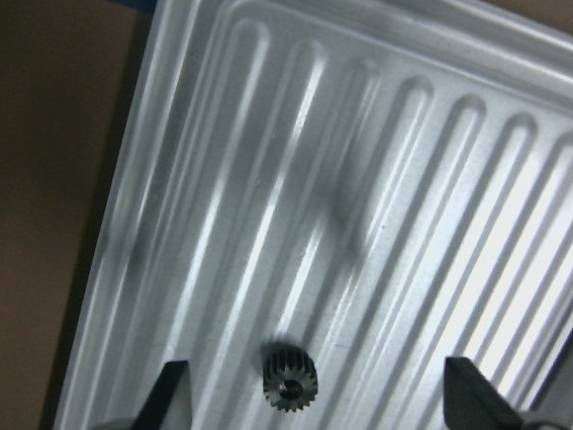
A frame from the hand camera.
**Question:** Depth estimate for point (0,338), please.
**Answer:** 188 millimetres

**Question:** Give me the range from the camera to point (222,124).
**Answer:** 165 millimetres

**Question:** For my depth test, please say which of point (56,239) and point (452,376) is the farther object.
**Answer:** point (56,239)

**Question:** Determine the distance from point (222,124) to point (56,239).
**Answer:** 78 millimetres

**Question:** What's the camera's distance to point (373,143)?
**Answer:** 169 millimetres

**Question:** Please tell me the depth of point (12,258) as seen from the camera.
**Answer:** 179 millimetres

